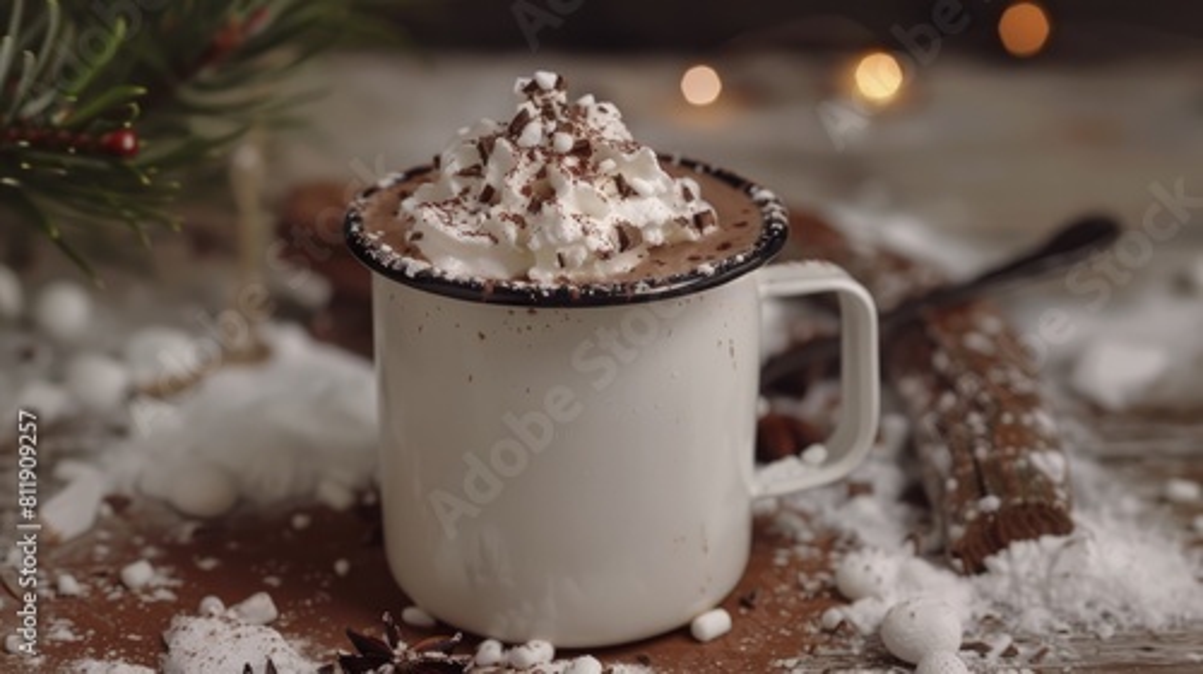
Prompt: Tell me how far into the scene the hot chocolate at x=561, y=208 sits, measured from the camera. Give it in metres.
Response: approx. 0.496 meters

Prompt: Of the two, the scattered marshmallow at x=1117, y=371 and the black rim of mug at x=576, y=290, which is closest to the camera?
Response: the black rim of mug

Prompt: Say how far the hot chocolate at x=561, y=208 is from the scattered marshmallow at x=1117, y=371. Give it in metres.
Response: approx. 0.196 meters

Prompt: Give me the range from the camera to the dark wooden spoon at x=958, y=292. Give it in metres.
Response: approx. 0.625 meters

